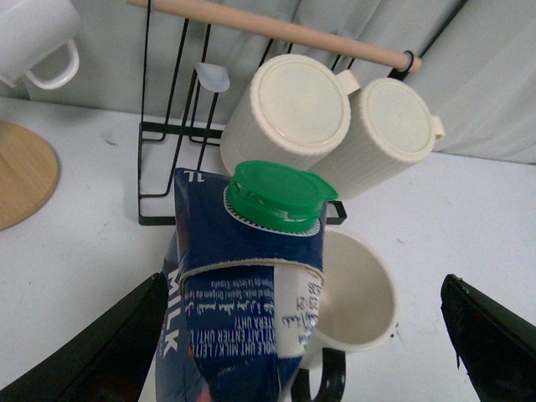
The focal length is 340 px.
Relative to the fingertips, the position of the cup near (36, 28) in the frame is higher.
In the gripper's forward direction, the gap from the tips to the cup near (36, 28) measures 16.0 cm.
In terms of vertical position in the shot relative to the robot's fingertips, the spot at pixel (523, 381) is further down.
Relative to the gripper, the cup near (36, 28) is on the left.
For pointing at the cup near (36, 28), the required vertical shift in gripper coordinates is up.
